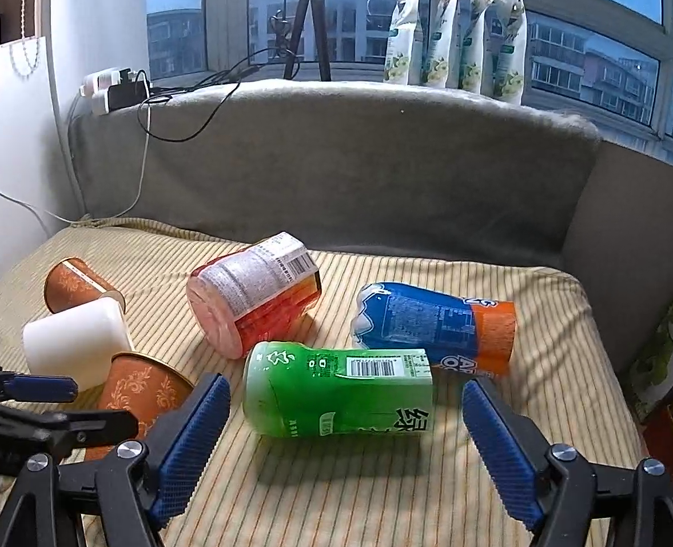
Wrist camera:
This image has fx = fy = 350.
**Question:** At what distance from the camera does the striped cushion located at 341,524 appear?
**Answer:** 0.171 m

**Question:** Depth to the green bottle located at 338,396, please.
**Answer:** 0.197 m

**Question:** Estimate how far from the lens the spot at 76,179 is.
**Answer:** 0.517 m

**Question:** Please report the distance between the lens and the spot at 277,515.
**Answer:** 0.176 m

**Question:** Which is closer to where the photo was taken from, the spot at 152,136 or the spot at 614,130?
**Answer:** the spot at 152,136

